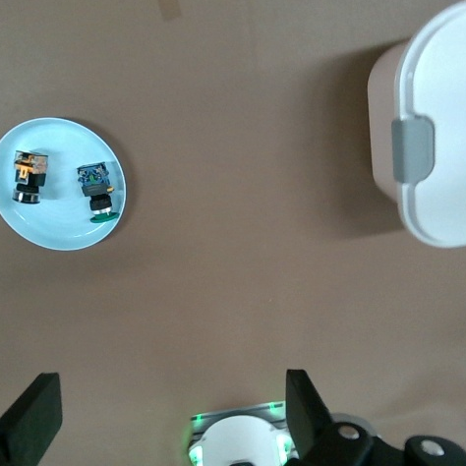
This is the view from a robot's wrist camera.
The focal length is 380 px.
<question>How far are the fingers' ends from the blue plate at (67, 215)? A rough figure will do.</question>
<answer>I'd put it at 43 centimeters.</answer>
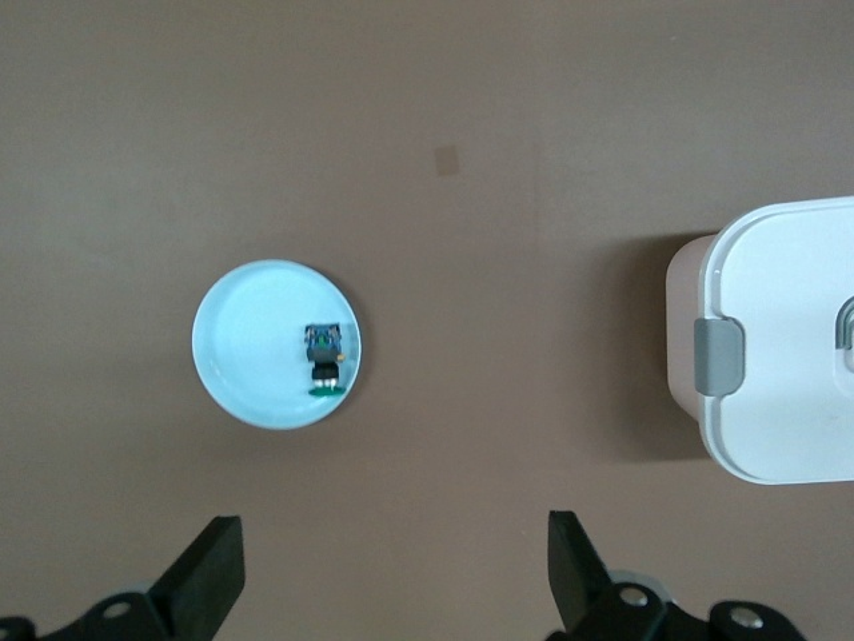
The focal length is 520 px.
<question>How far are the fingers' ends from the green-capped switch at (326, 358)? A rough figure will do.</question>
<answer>I'd put it at 40 centimeters.</answer>
